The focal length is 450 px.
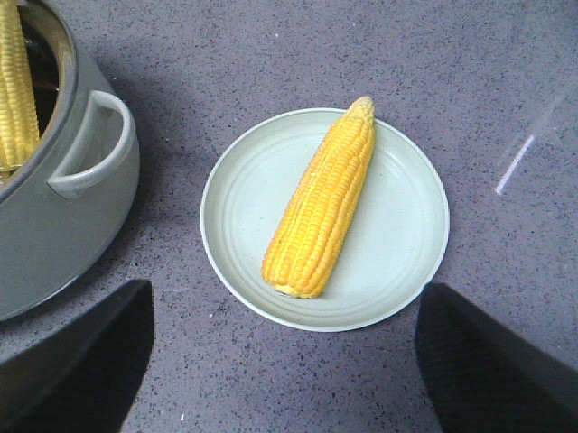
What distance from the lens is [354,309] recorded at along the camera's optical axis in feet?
1.105

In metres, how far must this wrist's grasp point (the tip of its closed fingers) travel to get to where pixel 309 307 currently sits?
0.227

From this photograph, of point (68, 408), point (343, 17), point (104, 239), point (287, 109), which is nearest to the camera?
point (68, 408)

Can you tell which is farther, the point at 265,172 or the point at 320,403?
the point at 265,172

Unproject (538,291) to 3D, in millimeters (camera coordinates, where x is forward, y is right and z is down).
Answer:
(353, 194, 70)

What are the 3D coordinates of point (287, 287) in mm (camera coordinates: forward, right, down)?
(326, -1, 62)

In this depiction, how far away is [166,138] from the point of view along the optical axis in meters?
0.434

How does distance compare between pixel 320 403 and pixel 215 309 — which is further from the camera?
pixel 215 309

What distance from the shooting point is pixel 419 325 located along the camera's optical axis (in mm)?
117

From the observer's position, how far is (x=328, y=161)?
1.155 ft

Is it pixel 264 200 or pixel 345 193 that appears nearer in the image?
pixel 345 193

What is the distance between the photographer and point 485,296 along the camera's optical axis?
353 mm

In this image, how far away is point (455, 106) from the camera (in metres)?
0.438

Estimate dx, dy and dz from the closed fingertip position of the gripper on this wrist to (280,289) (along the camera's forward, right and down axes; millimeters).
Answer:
(206, -7, 33)

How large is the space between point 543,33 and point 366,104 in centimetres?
24.3

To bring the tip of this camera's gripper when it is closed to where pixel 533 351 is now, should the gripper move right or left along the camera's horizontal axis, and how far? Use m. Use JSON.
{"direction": "right", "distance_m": 0.046}

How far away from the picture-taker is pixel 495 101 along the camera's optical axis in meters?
0.440

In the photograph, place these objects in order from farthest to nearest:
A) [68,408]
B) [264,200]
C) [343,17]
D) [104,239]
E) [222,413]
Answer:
1. [343,17]
2. [264,200]
3. [104,239]
4. [222,413]
5. [68,408]

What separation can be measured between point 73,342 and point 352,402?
279 millimetres

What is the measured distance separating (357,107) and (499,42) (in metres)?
0.208

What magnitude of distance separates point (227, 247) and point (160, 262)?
60 mm

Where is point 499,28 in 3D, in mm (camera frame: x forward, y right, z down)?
(485, 224, -186)

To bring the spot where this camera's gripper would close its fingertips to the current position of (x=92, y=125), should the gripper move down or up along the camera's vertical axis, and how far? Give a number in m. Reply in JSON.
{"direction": "up", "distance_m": 0.080}

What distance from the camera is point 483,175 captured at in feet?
1.321

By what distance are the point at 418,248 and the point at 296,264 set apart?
10.2cm

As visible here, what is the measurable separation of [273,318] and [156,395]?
0.103 m

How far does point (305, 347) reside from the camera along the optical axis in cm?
34.0
